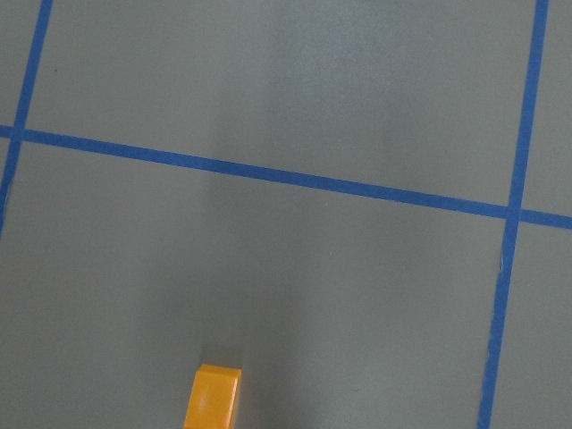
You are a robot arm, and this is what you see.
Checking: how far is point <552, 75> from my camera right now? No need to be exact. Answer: 0.32 metres
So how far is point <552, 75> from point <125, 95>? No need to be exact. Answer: 0.34 metres
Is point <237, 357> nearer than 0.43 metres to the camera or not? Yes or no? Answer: yes
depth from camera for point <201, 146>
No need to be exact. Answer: 0.33 metres
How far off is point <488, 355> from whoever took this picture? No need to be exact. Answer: 0.31 metres
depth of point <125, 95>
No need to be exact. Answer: 0.34 metres
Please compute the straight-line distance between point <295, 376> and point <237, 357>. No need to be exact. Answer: 0.05 metres
